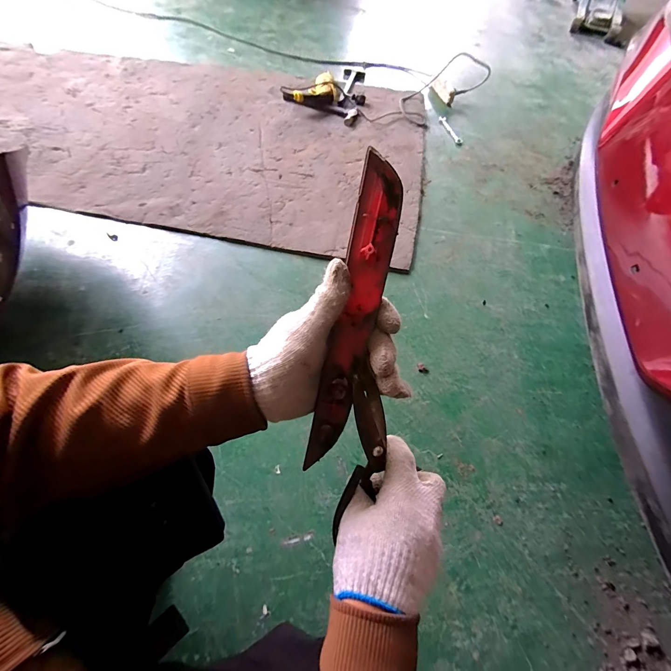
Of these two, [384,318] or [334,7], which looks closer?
[384,318]

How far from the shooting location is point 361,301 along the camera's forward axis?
307 millimetres

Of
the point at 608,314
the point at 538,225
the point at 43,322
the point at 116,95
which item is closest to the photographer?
the point at 608,314

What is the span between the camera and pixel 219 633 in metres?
0.600

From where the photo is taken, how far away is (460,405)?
825 millimetres

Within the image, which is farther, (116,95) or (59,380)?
(116,95)

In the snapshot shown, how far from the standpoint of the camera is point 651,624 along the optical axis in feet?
2.078

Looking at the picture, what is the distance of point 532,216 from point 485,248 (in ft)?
0.813

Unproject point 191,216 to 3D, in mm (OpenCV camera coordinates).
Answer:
(-464, -383, 1082)

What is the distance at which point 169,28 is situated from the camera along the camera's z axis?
179.7 cm

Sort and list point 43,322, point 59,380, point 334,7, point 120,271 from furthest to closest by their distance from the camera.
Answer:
1. point 334,7
2. point 120,271
3. point 43,322
4. point 59,380

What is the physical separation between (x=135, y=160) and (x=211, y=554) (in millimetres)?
1288

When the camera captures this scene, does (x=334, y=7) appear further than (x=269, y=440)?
Yes

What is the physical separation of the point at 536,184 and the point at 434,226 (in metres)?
0.480

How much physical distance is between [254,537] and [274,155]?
123.3 cm

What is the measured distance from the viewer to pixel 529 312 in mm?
969

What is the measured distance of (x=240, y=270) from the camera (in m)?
0.992

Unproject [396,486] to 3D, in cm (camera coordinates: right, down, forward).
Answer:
(5.6, 13.7, 30.6)

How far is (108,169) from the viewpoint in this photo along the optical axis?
3.834ft

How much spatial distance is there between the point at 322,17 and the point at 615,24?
1.599 m

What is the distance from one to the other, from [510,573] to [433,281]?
72.4 cm

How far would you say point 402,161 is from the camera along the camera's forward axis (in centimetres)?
126.9

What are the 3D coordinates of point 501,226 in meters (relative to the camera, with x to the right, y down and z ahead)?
(0.559, -0.367, 1.131)
